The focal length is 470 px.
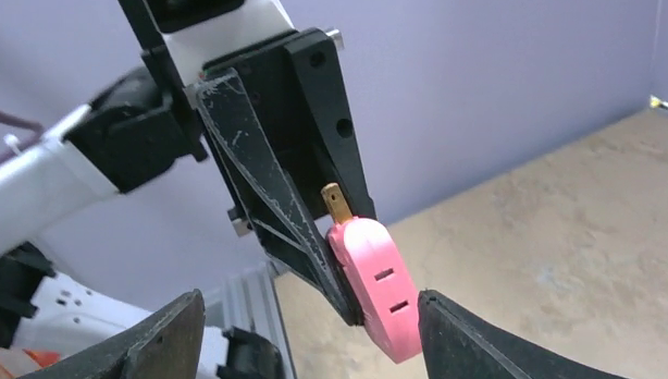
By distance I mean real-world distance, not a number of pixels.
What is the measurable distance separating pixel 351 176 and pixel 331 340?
0.50 meters

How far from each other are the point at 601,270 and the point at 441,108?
32.6 cm

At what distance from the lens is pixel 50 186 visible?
0.33m

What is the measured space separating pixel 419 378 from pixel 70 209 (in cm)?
44.3

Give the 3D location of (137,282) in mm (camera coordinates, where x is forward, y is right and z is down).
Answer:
(780, -333, 158)

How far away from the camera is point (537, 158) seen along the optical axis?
0.82 meters

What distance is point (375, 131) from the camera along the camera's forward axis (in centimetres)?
74.8

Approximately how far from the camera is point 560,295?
59.8cm

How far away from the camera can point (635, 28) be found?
780mm

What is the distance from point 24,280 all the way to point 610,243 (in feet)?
2.25

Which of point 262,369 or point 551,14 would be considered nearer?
point 262,369

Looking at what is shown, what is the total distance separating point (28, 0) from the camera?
1.783 feet

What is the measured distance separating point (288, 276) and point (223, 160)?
594 mm

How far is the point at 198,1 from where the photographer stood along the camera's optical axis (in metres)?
0.20

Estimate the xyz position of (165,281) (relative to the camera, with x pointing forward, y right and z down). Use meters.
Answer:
(0.796, -0.290, 0.158)

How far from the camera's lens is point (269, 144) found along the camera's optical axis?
0.21 meters

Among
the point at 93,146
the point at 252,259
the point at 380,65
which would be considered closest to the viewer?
the point at 93,146

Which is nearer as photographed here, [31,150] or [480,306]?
[31,150]

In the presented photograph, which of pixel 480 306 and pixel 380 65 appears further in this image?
pixel 380 65

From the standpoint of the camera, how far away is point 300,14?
636mm

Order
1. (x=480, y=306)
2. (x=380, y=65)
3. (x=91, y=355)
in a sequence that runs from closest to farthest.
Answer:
(x=91, y=355) < (x=480, y=306) < (x=380, y=65)

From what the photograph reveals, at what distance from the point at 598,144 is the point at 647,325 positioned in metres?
0.36

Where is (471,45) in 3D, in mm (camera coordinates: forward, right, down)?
(721, 204, -214)
